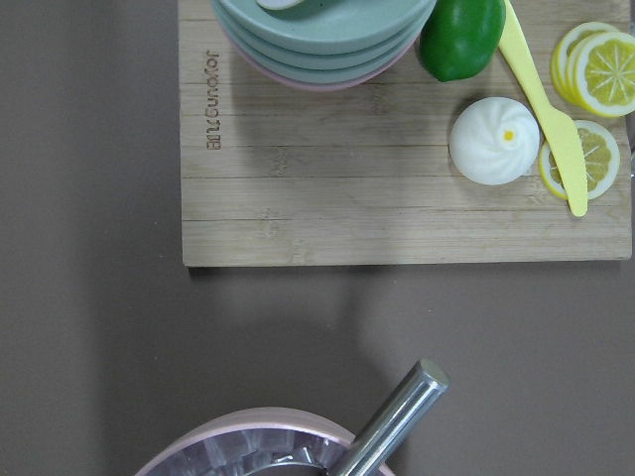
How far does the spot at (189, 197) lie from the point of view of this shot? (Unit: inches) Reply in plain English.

That's 13.0 in.

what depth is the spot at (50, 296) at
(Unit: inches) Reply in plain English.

It's about 13.6 in away.

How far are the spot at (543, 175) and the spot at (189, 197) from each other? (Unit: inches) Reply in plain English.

Just about 10.2 in.

